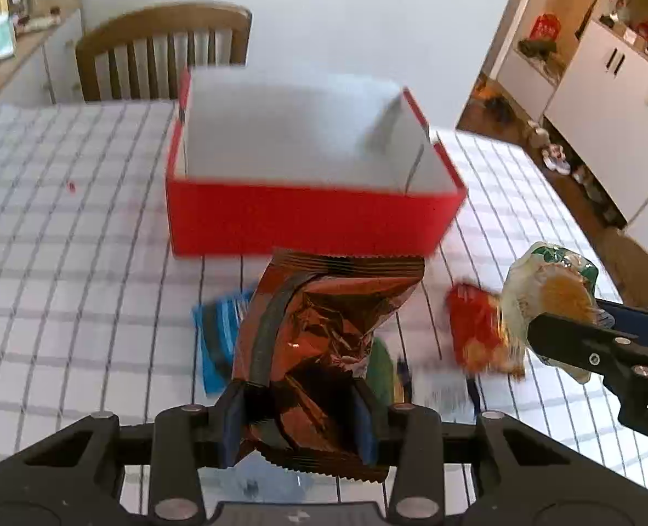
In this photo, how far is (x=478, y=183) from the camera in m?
0.582

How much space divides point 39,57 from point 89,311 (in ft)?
2.318

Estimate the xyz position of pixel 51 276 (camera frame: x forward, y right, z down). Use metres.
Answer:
(0.344, -0.270, 0.010)

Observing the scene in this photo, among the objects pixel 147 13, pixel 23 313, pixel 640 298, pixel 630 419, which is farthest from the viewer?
pixel 147 13

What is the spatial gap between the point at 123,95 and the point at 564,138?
2.486m

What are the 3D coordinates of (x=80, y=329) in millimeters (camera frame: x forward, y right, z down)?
(319, -219, 57)

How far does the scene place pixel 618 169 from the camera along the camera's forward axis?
6.018ft

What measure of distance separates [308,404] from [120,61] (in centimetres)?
99.2

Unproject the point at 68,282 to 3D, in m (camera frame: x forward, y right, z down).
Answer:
(0.345, -0.248, 0.016)

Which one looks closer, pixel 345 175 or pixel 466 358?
pixel 466 358

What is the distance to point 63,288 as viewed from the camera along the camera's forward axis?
339mm

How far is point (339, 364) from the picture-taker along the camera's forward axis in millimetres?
133

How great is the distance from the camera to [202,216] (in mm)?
344

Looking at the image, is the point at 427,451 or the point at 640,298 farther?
the point at 640,298

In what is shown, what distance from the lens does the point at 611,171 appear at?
1887 millimetres

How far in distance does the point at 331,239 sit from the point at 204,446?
319 millimetres

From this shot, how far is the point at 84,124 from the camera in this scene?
49.9 centimetres

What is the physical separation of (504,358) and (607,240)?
46.9cm

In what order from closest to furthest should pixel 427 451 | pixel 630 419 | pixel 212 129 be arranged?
pixel 427 451, pixel 630 419, pixel 212 129

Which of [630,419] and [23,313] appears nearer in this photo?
[630,419]

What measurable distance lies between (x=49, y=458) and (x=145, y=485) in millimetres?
236

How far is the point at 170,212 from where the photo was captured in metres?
0.336

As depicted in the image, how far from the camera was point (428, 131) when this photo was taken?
1.473ft
